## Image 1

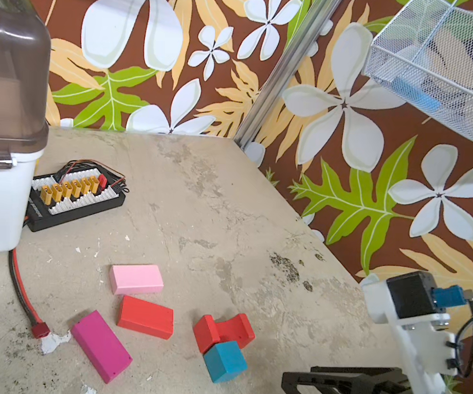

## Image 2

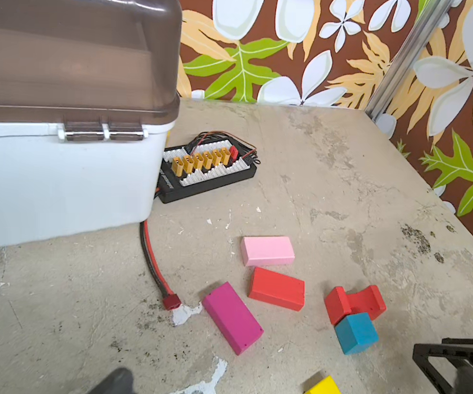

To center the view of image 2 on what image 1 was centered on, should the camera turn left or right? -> Right.
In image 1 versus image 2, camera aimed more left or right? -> Right.
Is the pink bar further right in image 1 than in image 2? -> No.
